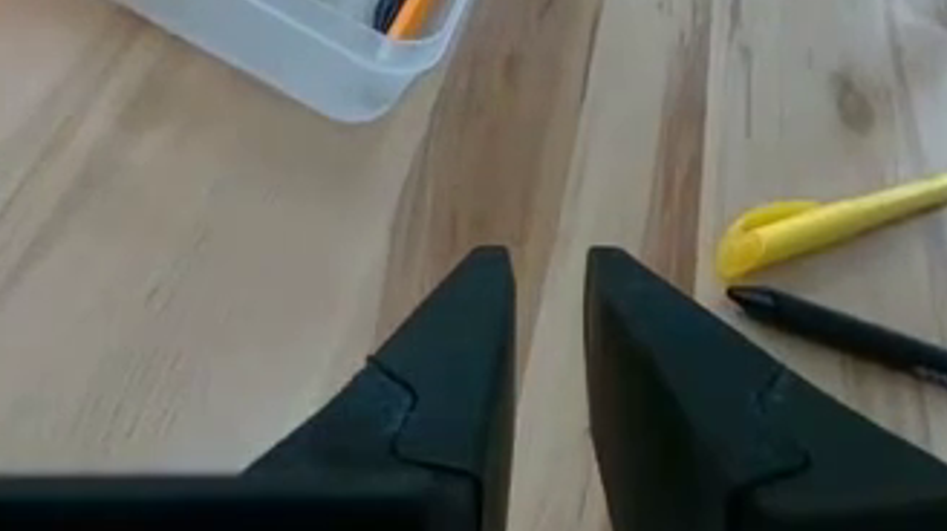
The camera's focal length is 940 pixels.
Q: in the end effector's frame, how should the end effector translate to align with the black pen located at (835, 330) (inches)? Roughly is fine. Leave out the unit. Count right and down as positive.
+4, +4

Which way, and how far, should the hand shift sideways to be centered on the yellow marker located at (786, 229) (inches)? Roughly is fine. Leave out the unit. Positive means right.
+3

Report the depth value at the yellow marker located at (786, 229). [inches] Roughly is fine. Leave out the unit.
11

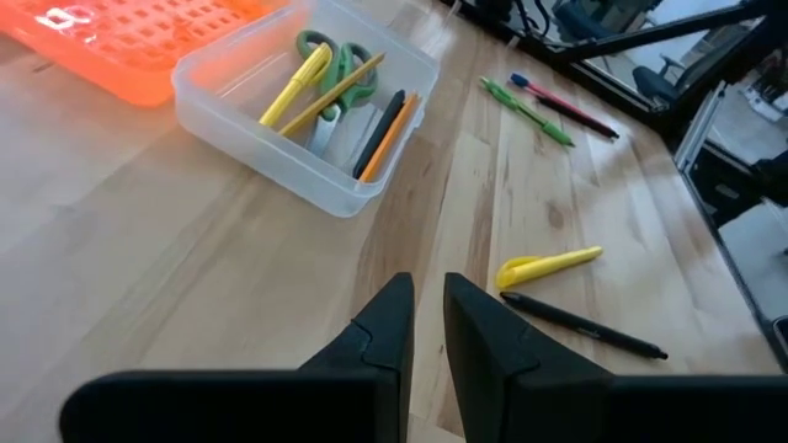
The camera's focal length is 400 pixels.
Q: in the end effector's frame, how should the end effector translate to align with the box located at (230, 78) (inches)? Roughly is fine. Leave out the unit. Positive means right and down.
-5, -2

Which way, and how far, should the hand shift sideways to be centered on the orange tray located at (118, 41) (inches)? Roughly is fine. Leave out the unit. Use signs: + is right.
-8

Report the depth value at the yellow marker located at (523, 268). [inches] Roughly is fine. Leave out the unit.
11

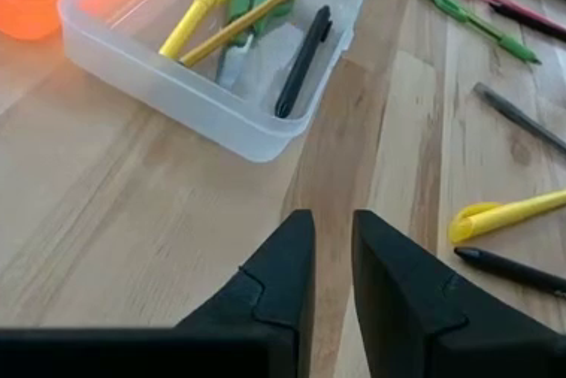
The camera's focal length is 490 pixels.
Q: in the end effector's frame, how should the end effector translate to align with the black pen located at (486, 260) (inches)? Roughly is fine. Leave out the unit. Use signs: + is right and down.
+4, +4

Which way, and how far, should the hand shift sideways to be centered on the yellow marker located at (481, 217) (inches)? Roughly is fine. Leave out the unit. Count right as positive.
+4

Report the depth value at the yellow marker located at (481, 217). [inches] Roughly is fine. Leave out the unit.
11

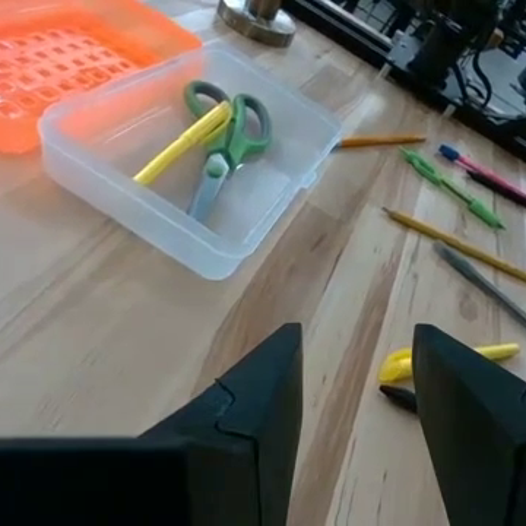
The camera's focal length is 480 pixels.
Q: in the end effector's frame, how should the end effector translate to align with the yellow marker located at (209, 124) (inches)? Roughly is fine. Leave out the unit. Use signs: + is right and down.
-4, -1

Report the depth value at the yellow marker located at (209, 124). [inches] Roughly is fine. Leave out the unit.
13

